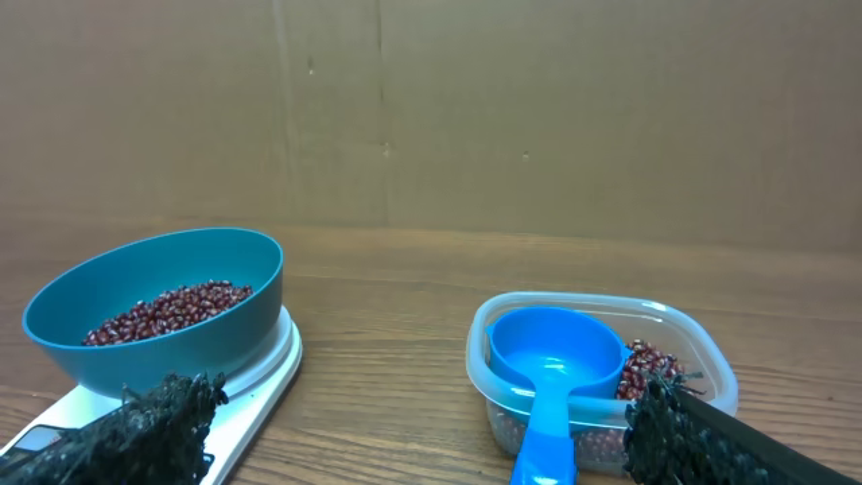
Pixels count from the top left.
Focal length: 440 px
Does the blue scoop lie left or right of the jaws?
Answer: right
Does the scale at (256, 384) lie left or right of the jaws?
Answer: left
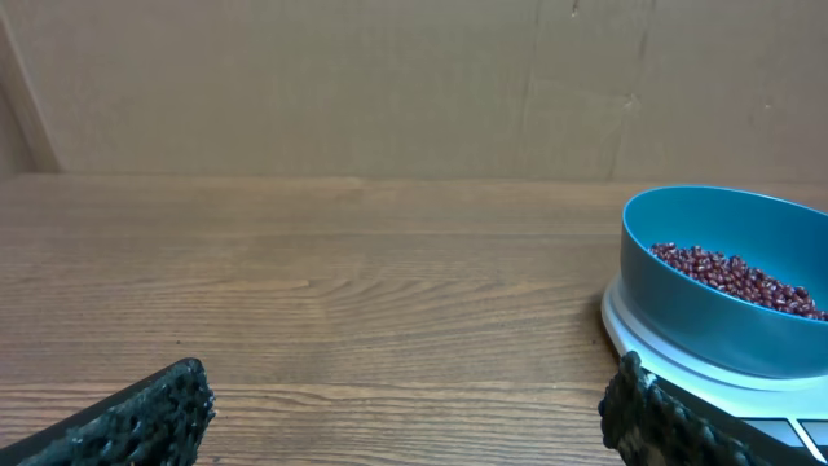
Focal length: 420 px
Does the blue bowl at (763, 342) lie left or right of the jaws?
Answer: right
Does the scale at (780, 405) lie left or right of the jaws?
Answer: right
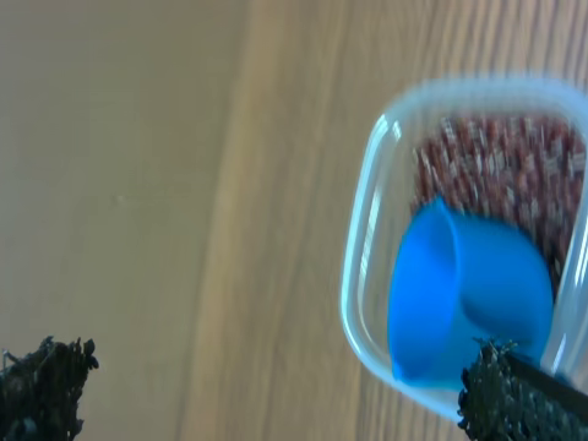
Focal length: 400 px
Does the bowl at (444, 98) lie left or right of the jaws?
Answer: right
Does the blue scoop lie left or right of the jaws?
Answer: right
